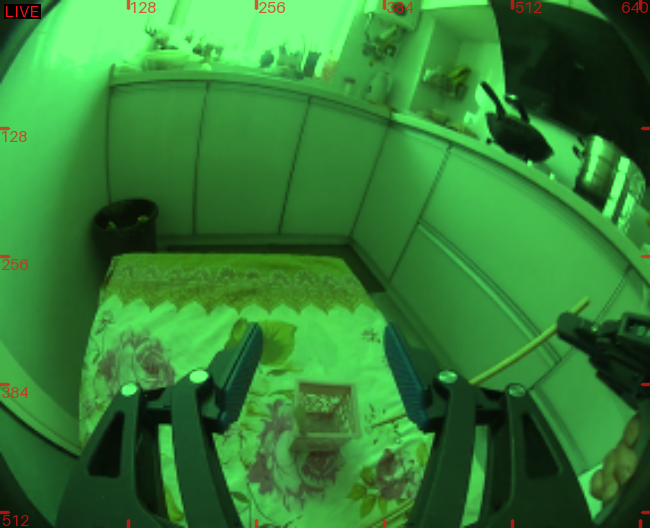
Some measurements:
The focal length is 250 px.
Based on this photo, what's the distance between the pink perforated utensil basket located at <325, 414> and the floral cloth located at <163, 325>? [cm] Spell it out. Thirty-two centimetres
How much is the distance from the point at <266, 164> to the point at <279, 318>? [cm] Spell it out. Seventy-one centimetres
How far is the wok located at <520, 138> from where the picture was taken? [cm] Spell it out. Sixty-two centimetres
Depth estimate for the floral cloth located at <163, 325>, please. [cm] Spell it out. Thirty-seven centimetres
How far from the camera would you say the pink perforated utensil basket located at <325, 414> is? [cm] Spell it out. Thirty-four centimetres
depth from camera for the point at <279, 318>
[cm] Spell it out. Forty-eight centimetres
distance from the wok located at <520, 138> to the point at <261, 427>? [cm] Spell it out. One hundred twelve centimetres
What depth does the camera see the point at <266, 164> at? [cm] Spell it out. Ninety-five centimetres
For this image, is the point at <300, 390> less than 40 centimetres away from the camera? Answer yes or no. Yes
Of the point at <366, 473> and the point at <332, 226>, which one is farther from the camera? The point at <332, 226>
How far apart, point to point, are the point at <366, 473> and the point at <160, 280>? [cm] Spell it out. Fifty-two centimetres
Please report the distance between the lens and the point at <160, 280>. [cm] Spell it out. Forty-four centimetres
